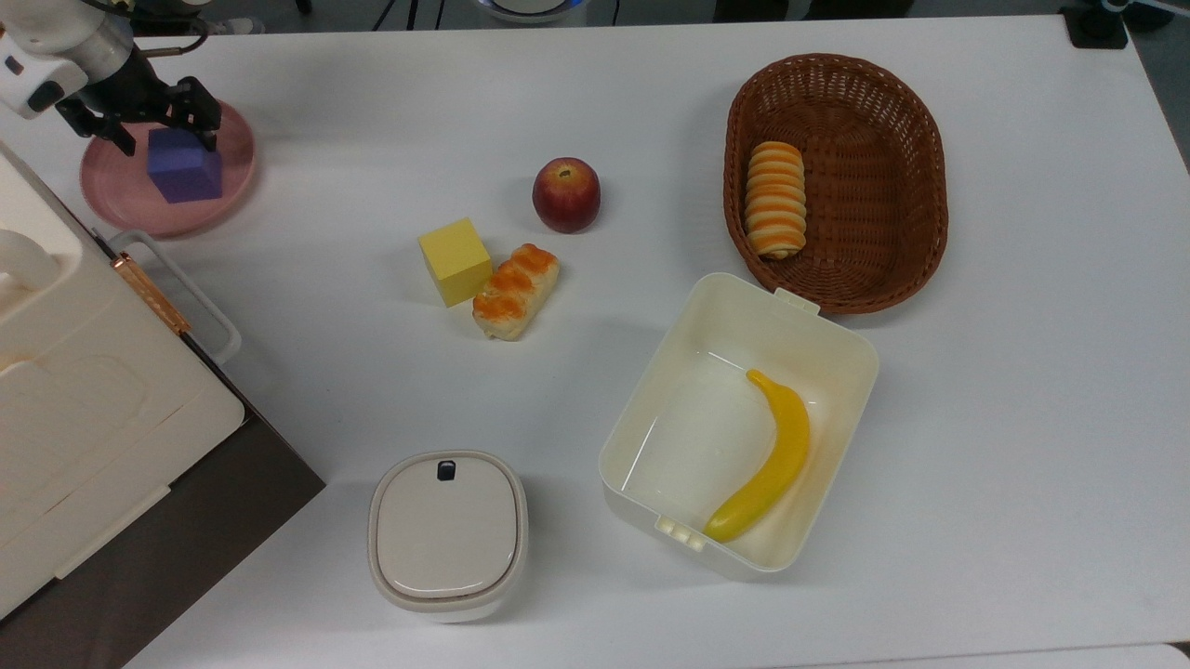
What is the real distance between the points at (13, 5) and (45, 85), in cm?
8.3
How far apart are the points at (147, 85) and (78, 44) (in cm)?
9.6
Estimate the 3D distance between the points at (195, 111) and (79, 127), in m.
0.128
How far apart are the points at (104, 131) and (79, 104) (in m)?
0.039
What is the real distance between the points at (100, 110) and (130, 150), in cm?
12.4
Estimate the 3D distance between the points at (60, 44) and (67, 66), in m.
0.023
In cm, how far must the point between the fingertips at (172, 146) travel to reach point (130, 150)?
4.3
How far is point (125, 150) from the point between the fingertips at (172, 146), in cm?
4.7
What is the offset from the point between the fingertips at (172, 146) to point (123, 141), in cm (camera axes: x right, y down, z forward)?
-4.2, 0.0, -2.4
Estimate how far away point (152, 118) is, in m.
0.854
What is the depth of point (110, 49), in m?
0.744
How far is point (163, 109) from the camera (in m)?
0.851
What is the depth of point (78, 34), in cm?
71.2
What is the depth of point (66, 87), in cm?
74.4
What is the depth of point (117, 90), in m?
0.786
